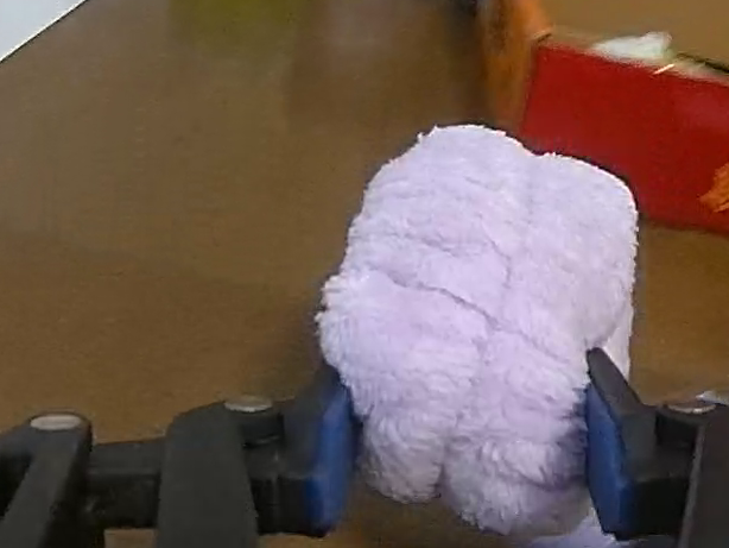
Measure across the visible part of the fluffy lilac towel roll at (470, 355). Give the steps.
Real size: about 3.9 cm
Opposite edges: (321, 343), (585, 365)
Size in the image = sqrt((585 - 321)^2 + (365 - 343)^2) = 265 px
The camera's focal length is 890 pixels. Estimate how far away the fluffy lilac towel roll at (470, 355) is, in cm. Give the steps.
Distance from the camera = focal length * real size / size in the image = 890 * 3.9 / 265 = 13.1 cm
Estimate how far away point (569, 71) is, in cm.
33.5
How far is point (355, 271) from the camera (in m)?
0.136
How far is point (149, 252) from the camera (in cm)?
28.4
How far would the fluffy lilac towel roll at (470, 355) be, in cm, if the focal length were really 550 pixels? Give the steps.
Distance from the camera = focal length * real size / size in the image = 550 * 3.9 / 265 = 8.1 cm
